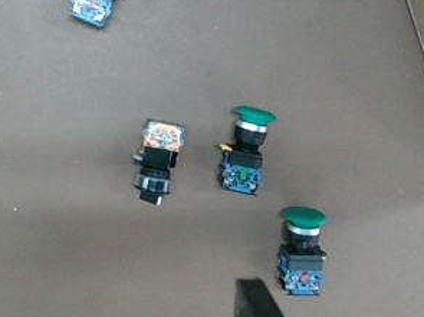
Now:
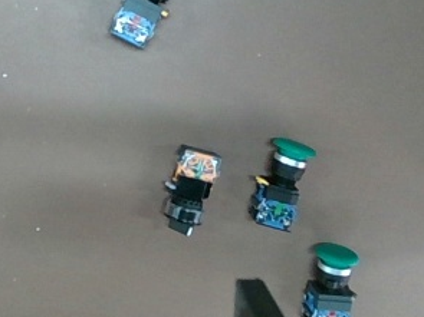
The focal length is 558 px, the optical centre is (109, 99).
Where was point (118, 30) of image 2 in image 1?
[76, 11]
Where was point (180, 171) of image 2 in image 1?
[146, 143]
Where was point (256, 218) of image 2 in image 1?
[223, 184]
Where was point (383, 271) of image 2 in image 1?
[353, 231]
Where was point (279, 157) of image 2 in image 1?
[241, 123]
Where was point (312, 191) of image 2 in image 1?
[277, 155]
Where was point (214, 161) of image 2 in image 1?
[178, 130]
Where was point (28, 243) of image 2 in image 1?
[6, 222]
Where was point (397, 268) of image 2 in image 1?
[367, 227]
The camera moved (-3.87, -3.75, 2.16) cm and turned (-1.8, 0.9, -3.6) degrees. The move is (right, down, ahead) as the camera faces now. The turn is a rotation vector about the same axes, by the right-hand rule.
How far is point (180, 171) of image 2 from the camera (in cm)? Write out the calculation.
Match in image 1: (146, 143)
Lens distortion: small
Corrected for the turn = (146, 143) rotated by (1.8, -0.9, 3.6) degrees = (135, 127)
Parallax in x = 135 - 180 = -45 px
Pixels from centre = 135 - 109 = 26 px
Depth = (focal length × move right - pixels from centre × move ahead) / parallax = (558 × (-3.87) - 26 × 2.16) / (-45) = (-2159.46 - 56.16) / (-45) = -2215.62 / (-45) = 49.2 cm
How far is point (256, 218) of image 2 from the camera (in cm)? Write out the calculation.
Match in image 1: (223, 184)
Lens distortion: small
Corrected for the turn = (223, 184) rotated by (1.8, -0.9, 3.6) degrees = (208, 173)
Parallax in x = 208 - 256 = -48 px
Pixels from centre = 208 - 109 = 99 px
Depth = (focal length × move right - pixels from centre × move ahead) / parallax = (558 × (-3.87) - 99 × 2.16) / (-48) = (-2159.46 - 213.84) / (-48) = -2373.3 / (-48) = 49.4 cm
